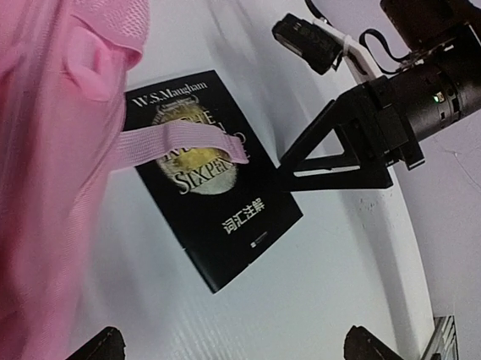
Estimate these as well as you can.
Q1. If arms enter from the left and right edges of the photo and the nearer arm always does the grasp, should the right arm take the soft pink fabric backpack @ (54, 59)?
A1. no

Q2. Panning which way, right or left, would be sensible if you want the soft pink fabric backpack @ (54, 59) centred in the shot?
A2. left

